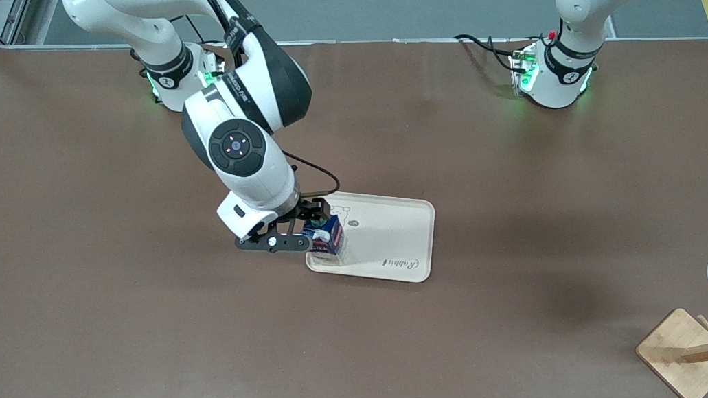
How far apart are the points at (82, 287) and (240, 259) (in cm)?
38.8
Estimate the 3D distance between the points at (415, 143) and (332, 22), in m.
1.532
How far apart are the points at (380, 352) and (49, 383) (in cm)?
75.7
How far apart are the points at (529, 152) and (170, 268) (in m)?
0.978
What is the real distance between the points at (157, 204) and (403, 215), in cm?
64.3
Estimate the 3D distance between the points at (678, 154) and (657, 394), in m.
0.641
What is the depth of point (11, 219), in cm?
118.1
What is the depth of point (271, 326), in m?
1.069
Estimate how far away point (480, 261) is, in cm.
110.8
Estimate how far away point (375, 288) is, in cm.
109.4
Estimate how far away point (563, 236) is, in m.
1.130
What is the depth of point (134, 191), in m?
1.200
